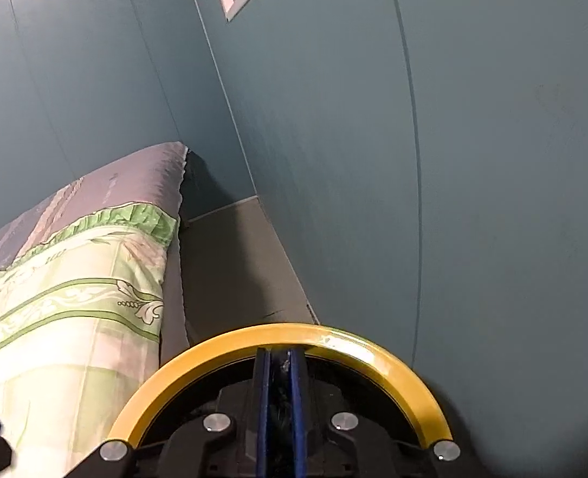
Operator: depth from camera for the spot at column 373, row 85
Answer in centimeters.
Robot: around 21.8 cm
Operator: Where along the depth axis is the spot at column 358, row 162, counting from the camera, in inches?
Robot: around 11.9 in
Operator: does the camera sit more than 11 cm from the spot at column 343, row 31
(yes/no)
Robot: yes
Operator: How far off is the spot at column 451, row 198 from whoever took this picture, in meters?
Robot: around 0.181 m
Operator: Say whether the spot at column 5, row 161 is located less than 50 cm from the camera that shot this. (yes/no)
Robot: no
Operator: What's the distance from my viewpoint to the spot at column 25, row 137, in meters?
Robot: around 1.228 m
